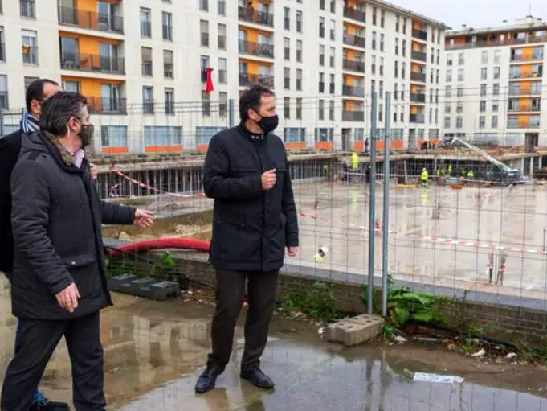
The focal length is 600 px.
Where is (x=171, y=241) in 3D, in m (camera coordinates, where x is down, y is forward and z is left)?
(0.40, 6.79, 1.13)

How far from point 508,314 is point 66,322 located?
3.29 m

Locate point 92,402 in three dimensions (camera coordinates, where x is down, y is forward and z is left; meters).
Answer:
(1.07, 3.37, 0.98)

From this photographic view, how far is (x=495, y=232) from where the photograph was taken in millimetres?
23253

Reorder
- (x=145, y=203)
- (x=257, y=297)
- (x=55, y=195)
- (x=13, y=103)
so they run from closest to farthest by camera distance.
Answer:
(x=55, y=195) < (x=257, y=297) < (x=145, y=203) < (x=13, y=103)

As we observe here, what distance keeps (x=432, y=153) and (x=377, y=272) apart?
202 cm

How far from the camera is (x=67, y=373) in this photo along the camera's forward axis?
14.4 feet

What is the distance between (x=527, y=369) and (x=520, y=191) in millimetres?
4639

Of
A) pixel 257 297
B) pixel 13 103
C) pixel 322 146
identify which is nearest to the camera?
pixel 257 297

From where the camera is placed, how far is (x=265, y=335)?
4169 mm

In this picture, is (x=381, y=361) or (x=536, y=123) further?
(x=536, y=123)

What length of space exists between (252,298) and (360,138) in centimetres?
335

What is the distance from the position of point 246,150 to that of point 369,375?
1.82 m

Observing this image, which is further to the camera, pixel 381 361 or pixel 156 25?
pixel 156 25

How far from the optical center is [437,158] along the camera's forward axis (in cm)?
781

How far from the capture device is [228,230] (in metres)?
3.95

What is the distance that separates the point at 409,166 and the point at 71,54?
2941 centimetres

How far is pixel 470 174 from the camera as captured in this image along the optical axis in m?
8.29

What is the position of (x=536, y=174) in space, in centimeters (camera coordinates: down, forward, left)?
(-35, 673, -304)

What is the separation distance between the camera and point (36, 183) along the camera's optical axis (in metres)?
2.98

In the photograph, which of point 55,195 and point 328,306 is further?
point 328,306

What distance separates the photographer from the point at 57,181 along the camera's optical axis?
3.06 m

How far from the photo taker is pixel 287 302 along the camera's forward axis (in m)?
5.83
